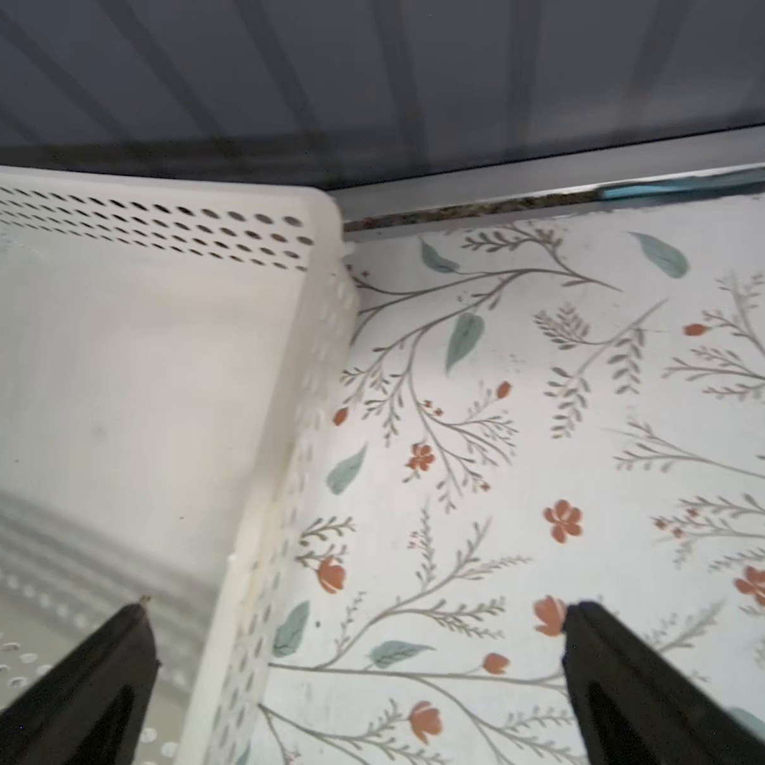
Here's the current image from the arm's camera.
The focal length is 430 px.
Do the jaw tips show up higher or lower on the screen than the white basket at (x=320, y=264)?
lower
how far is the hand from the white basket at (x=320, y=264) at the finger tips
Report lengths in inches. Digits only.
4.6
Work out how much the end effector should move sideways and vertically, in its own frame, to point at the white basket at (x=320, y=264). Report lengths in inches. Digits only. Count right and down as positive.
[-0.5, -2.0]
